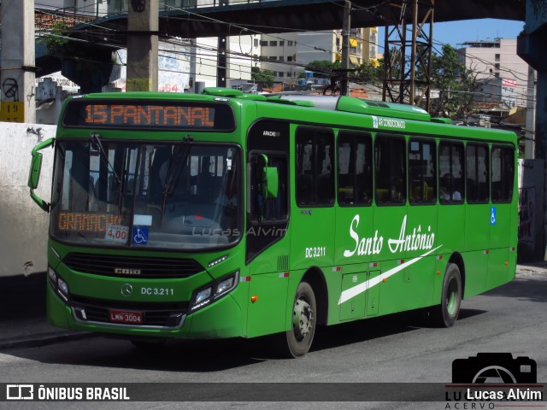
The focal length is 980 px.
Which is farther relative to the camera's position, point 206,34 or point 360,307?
point 206,34

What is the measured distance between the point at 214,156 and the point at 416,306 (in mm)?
5532

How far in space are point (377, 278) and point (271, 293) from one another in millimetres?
2984

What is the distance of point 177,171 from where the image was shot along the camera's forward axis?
10.4 meters

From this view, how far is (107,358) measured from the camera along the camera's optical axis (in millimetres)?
11570

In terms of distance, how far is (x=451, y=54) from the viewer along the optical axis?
64.2 metres

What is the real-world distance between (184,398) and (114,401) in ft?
2.11

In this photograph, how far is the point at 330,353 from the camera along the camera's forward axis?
12.5 metres

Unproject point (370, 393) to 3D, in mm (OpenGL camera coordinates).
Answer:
(944, -1834, -9586)

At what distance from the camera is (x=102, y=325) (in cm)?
1060

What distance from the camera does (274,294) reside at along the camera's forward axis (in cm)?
1109

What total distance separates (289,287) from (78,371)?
8.53 ft

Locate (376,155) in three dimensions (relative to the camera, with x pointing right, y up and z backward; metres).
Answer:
(1.41, 0.67, -13.47)

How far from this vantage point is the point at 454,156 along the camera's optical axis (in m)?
16.0

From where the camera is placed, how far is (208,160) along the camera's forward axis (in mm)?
10508

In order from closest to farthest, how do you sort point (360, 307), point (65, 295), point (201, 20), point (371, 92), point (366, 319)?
point (65, 295), point (360, 307), point (366, 319), point (201, 20), point (371, 92)

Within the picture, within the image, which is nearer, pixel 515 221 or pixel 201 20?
pixel 515 221

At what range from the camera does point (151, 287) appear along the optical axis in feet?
34.1

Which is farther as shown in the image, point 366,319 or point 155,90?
point 366,319

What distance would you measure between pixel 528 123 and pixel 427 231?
50.5 meters

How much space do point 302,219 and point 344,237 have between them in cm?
117

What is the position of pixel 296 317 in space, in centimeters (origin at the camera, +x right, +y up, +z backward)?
(27, -133, -1167)

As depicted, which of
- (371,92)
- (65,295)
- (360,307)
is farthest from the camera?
(371,92)
